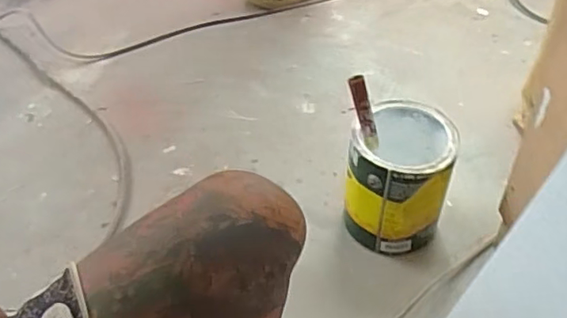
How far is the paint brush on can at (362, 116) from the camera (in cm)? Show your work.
Opposite edges: (354, 75), (373, 150)
True size ≈ 11.7 cm
Apparent size = √((373 − 354)² + (150 − 75)²) = 77 px
Focal length ≈ 580 px
Depth = focal length × true size / apparent size = 580 × 11.7 / 77 = 88.1 cm
